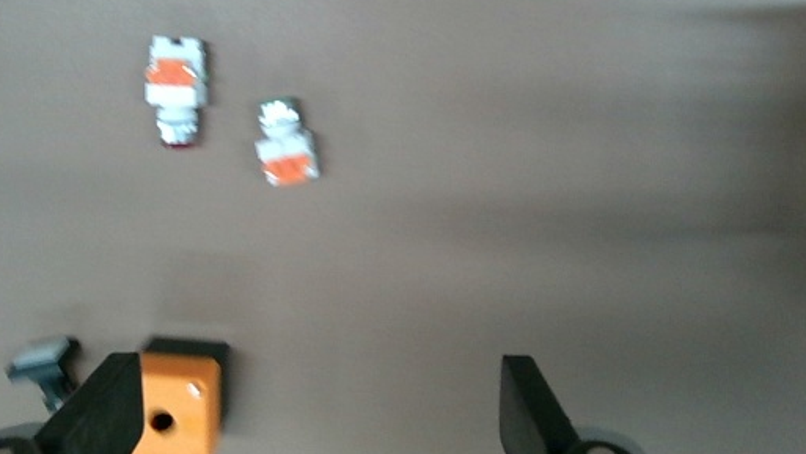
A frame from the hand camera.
Forward gap along the tool axis between gripper tips and the button @ column 162, row 421?
Answer:
30.0 centimeters from the fingertips.
In the wrist-mounted camera's frame, is an up or a down shift needed to point at the button @ column 162, row 421?
Answer:
Move down in the image.
how much left or right till im lined up with the button @ column 162, row 421
Answer:
Something like 14.6 centimeters left.
